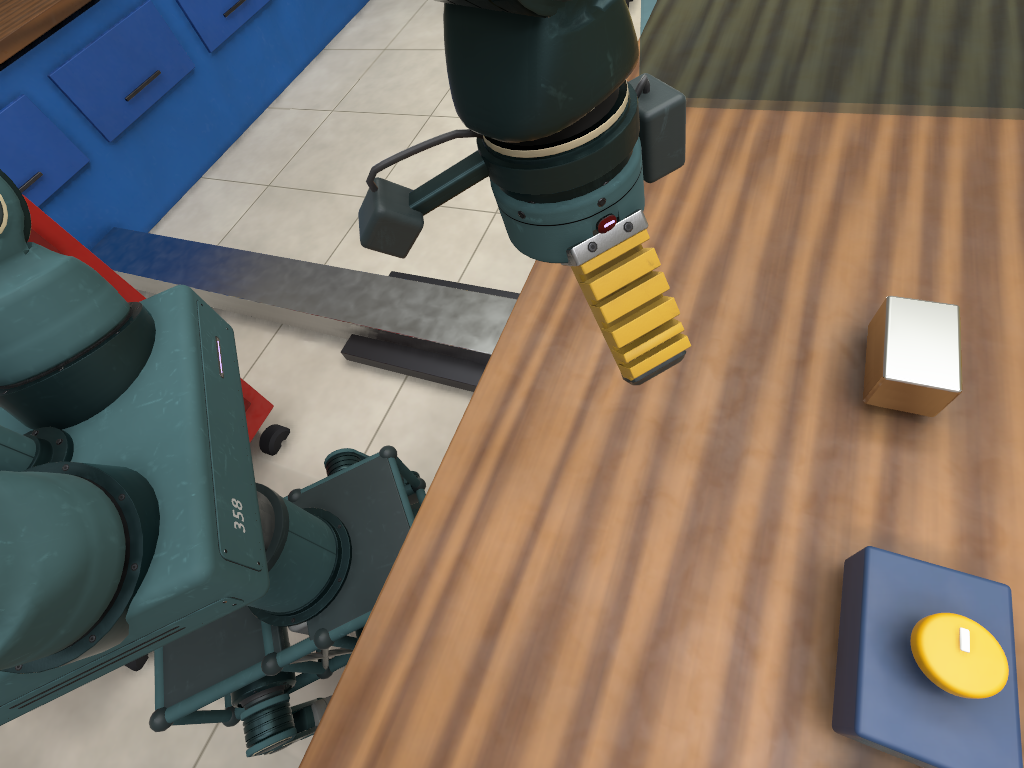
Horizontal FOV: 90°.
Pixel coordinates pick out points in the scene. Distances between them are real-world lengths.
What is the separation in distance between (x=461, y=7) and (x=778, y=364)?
0.487 metres

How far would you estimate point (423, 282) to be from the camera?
72.13 inches

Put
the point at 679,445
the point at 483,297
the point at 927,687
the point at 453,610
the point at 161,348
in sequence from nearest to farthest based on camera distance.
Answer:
the point at 927,687
the point at 453,610
the point at 679,445
the point at 161,348
the point at 483,297

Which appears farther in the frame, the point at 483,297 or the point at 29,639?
the point at 483,297

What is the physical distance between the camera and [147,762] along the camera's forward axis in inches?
48.28

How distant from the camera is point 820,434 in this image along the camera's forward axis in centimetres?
49.8

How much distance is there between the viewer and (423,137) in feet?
7.895

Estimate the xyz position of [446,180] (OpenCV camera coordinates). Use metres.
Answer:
(-0.029, -0.089, 0.222)

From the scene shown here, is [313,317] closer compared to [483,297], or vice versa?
[483,297]

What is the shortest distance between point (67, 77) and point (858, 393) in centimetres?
282.5

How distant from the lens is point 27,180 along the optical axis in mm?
1948

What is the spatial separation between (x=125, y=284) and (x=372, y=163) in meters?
1.527

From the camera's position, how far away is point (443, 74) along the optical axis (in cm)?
268.0

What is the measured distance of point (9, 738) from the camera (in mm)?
1315

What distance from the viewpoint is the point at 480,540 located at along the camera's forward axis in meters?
0.505

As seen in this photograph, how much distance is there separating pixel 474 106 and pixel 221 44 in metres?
3.163

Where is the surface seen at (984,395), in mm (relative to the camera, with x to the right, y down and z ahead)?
(453, 11, 489)

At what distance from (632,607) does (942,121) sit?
0.764 m

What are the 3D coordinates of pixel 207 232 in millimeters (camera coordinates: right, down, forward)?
(-1389, -691, 2326)

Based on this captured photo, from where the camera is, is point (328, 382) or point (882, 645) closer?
point (882, 645)

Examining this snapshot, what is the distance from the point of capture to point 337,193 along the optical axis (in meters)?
2.299

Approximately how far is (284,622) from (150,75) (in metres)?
2.569

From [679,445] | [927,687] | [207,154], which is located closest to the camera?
[927,687]
